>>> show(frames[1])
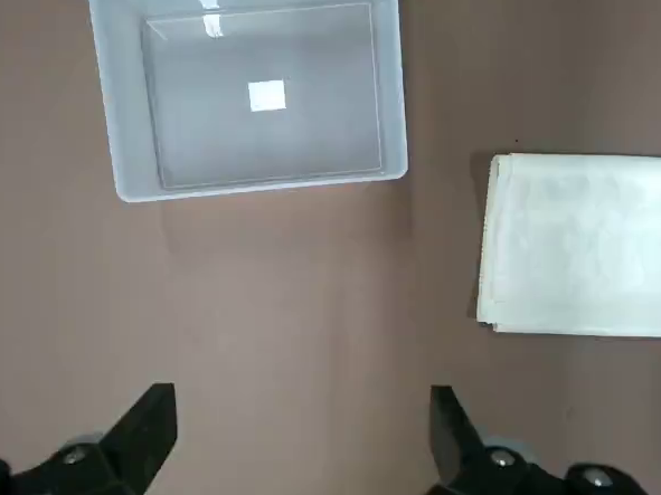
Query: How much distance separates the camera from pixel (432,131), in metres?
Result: 0.573 m.
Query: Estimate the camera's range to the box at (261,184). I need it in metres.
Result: Looks like 0.495 m.
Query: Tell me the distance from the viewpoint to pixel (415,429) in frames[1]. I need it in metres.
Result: Its depth is about 0.620 m.
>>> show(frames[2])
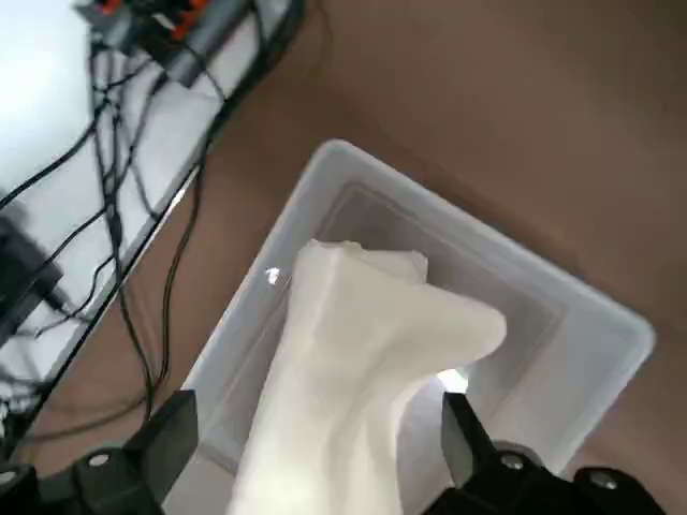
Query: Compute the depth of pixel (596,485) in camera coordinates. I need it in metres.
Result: 0.087 m from the camera.
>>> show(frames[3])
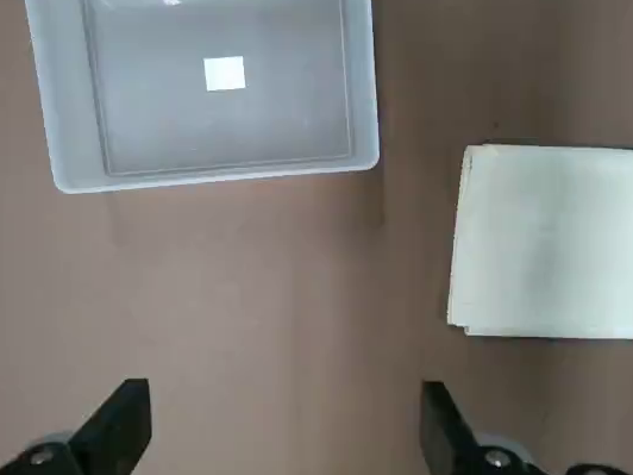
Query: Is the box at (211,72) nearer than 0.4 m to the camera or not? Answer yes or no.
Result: No.
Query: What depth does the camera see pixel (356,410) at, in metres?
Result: About 0.610 m from the camera.
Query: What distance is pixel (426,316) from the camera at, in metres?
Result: It's about 0.598 m away.
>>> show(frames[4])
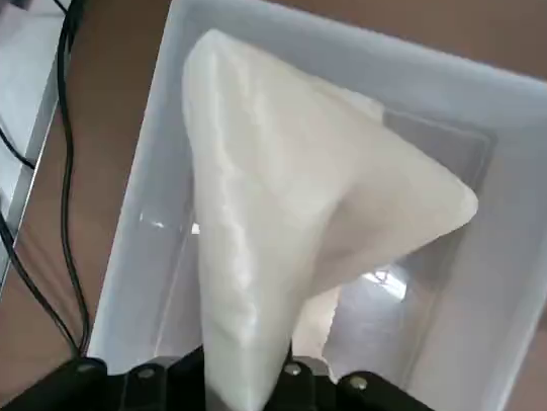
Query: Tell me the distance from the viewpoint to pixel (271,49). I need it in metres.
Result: 0.264 m, roughly.
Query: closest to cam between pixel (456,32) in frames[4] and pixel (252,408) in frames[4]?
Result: Going with pixel (252,408) in frames[4].
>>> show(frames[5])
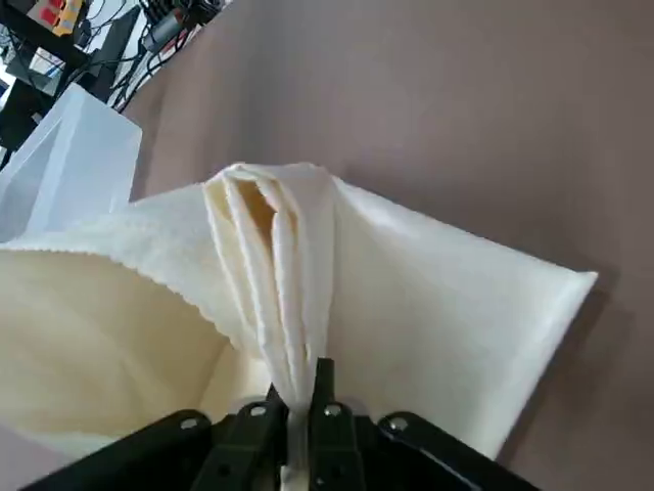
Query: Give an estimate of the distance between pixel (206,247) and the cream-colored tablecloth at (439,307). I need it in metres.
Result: Roughly 0.116 m.
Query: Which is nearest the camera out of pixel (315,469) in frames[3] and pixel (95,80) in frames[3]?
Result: Looks like pixel (95,80) in frames[3].
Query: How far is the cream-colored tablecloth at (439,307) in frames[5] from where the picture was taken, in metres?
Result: I'd say 0.200 m.
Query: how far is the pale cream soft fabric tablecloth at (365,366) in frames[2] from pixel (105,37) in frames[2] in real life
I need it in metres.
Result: Somewhere around 0.379 m.
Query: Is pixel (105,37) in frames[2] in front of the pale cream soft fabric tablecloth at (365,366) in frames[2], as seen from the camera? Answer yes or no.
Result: No.
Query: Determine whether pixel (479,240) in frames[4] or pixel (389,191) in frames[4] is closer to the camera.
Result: I'd say pixel (389,191) in frames[4].
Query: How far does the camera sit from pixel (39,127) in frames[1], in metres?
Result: Estimated at 0.565 m.
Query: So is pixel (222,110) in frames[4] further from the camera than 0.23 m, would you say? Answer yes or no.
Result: No.
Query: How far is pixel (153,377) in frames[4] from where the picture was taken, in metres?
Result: Somewhere near 0.103 m.
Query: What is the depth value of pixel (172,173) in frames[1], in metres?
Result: Somewhere near 0.575 m.
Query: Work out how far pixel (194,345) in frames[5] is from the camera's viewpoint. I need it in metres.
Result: Its depth is about 0.246 m.
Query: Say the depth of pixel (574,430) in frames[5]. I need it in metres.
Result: Maybe 0.156 m.
